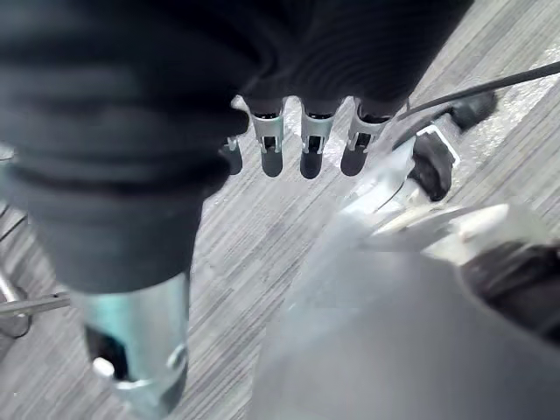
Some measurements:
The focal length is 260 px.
The spot at pixel (x=283, y=87) vs the spot at pixel (x=156, y=130): is the first one farther from the camera? Reply YES or NO.

YES

What's the depth of the spot at pixel (x=51, y=403) in this frame (millimeters)? Digits only.

747

quick check: the spot at pixel (x=283, y=264) or the spot at pixel (x=89, y=66) closer to cam?

spot at pixel (x=89, y=66)

Is the spot at pixel (x=402, y=51) in excess of 110 millimeters from the lens? Reply YES or NO.

NO

